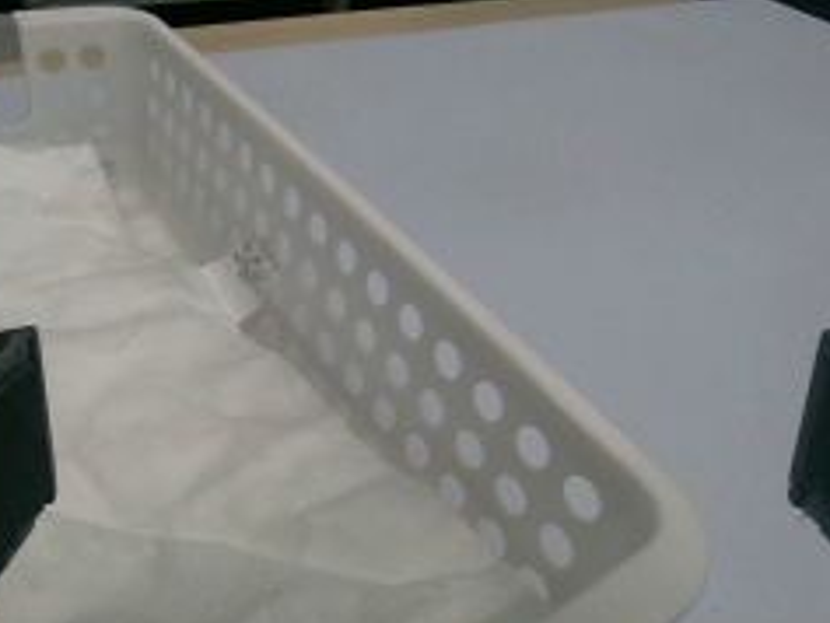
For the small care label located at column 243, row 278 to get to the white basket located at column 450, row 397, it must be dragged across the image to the right.
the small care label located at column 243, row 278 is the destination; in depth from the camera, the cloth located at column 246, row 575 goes farther
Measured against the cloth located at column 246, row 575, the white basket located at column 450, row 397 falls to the right in the image.
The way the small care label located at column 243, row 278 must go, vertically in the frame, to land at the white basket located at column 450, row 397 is down.
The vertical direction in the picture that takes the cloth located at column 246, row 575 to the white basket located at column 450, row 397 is up.
